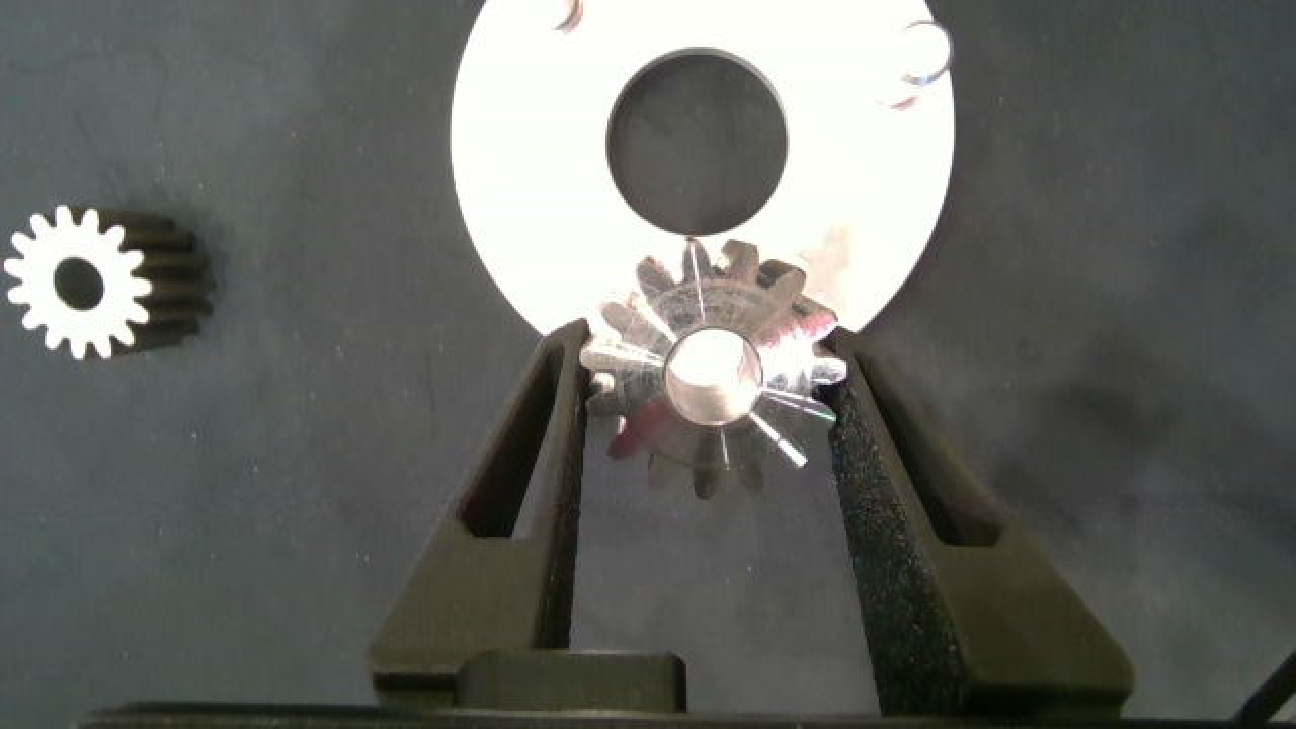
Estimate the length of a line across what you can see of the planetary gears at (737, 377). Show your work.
Actual span: about 4.0 cm
Edges: (599, 308), (824, 420)
Apparent span = sqrt((824 - 599)^2 + (420 - 308)^2) = 251 px
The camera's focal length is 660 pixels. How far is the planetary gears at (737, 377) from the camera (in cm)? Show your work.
Distance from the camera = focal length * actual span / apparent span = 660 * 4.0 / 251 = 10.5 cm
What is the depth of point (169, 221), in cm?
19.6
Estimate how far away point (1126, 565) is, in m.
0.203
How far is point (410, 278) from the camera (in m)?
0.197
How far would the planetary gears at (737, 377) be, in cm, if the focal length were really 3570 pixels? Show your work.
Distance from the camera = focal length * actual span / apparent span = 3570 * 4.0 / 251 = 56.9 cm
